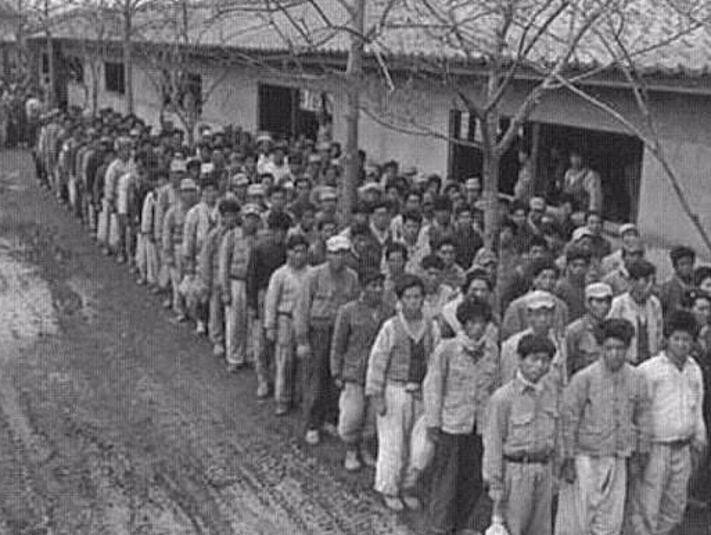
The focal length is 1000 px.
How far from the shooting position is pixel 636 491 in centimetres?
558

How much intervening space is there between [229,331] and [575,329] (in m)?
3.52

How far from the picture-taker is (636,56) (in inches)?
295

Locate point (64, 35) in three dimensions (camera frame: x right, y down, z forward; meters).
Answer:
(-7.37, -5.88, 25.36)

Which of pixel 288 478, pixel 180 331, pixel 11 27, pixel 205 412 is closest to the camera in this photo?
pixel 288 478

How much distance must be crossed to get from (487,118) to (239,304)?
121 inches

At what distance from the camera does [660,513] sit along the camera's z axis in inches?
222

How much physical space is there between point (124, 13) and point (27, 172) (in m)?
6.69

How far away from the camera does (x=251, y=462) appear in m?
6.81

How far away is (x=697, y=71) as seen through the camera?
736cm

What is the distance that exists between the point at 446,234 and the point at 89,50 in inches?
686

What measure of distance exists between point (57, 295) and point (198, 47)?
20.1 ft

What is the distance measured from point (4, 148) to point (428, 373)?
21.5m

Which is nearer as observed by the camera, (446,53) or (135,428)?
(135,428)

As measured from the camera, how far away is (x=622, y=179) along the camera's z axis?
10.8 meters

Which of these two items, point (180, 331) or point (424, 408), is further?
point (180, 331)

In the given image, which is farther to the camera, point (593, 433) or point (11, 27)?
point (11, 27)

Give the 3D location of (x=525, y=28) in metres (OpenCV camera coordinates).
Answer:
(1.09, -1.53, 6.34)

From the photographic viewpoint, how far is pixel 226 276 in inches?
337

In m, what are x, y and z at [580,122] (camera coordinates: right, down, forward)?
(2.15, -1.39, 9.50)

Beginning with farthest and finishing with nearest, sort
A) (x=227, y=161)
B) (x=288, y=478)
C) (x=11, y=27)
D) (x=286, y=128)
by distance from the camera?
(x=11, y=27)
(x=286, y=128)
(x=227, y=161)
(x=288, y=478)

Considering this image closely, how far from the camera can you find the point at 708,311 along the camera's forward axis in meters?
6.22

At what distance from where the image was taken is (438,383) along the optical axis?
5537mm
